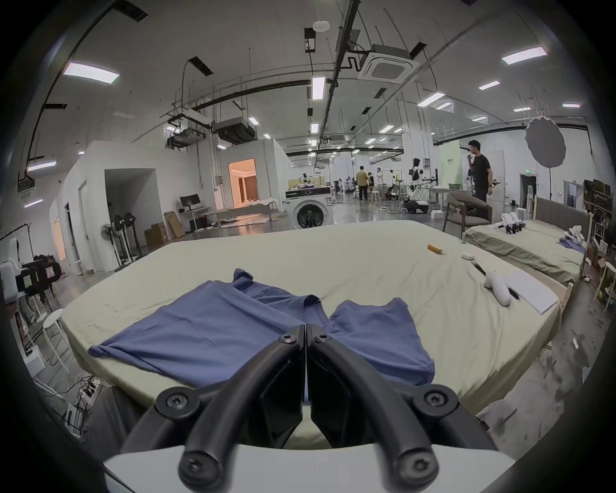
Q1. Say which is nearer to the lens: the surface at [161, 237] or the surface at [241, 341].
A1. the surface at [241, 341]

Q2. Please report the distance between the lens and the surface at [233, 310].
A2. 42.4 cm

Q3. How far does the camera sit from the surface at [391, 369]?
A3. 20.7 cm

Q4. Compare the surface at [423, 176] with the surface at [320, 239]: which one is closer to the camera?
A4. the surface at [320, 239]

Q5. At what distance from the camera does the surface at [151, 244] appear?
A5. 440.6 cm

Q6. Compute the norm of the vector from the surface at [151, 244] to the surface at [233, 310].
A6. 624.1 cm

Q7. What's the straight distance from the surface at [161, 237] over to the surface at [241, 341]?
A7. 591.5 cm

